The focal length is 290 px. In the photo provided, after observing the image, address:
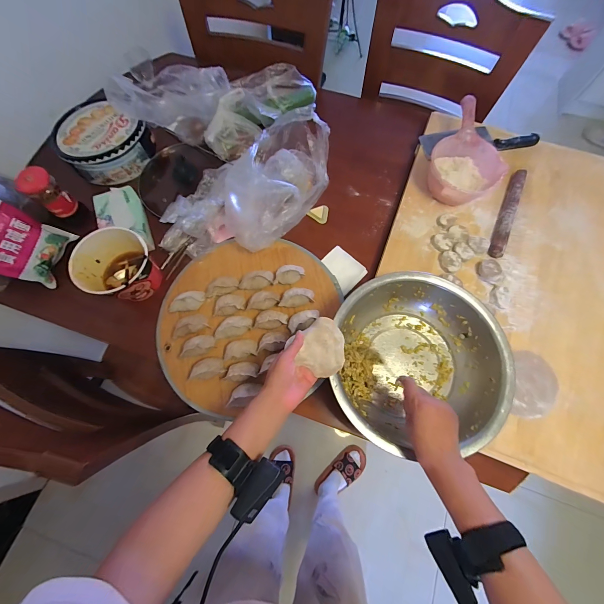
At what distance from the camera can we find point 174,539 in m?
0.300

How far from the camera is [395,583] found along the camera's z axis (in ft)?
3.512

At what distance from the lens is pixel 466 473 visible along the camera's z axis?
36.3 cm

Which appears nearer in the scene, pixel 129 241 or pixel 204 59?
pixel 129 241

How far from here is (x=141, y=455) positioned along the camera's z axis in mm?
1285

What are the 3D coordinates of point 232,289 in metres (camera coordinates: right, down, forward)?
(-0.156, -0.027, 0.637)

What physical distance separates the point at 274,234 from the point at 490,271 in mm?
465

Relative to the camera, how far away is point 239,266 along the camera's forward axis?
0.666 meters

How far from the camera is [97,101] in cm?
72.4

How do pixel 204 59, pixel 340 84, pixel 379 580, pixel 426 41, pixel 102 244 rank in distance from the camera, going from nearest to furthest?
pixel 102 244 < pixel 426 41 < pixel 204 59 < pixel 379 580 < pixel 340 84

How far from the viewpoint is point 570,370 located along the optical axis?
55.6 centimetres

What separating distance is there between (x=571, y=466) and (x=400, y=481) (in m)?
0.800

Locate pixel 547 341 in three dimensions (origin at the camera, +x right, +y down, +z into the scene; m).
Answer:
(0.492, 0.080, 0.572)

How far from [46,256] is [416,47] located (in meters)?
1.129

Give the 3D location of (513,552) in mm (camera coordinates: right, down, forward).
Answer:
(219, 260, 296)

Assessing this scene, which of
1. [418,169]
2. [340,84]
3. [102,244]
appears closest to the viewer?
[102,244]

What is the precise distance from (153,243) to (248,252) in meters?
0.224

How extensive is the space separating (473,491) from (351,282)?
1.400ft

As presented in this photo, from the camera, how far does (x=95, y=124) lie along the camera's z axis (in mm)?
714

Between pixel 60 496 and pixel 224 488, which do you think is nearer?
pixel 224 488

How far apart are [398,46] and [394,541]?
1719 millimetres

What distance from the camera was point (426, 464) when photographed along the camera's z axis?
0.375 m

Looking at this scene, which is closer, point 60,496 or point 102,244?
point 102,244
